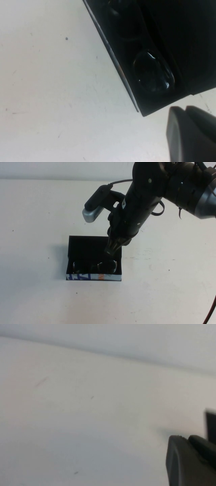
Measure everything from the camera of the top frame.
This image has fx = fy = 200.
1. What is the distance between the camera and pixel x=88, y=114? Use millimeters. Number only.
291
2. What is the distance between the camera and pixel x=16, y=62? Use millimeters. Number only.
282
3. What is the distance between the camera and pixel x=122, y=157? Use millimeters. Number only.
302
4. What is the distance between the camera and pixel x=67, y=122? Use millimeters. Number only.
292
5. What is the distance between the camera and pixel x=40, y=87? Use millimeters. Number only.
284
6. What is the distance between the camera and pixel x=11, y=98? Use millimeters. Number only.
285
